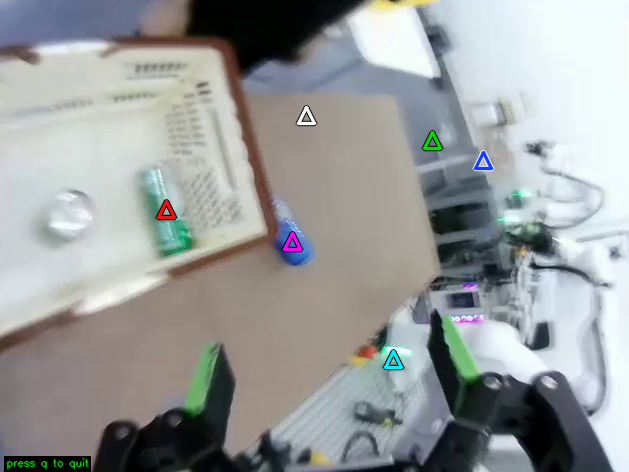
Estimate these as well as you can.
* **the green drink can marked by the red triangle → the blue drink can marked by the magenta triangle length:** 243 mm
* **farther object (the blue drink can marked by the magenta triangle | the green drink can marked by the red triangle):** The blue drink can
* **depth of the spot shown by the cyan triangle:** 1104 mm
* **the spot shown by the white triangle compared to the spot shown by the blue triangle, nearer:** The spot shown by the white triangle
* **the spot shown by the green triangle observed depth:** 3643 mm
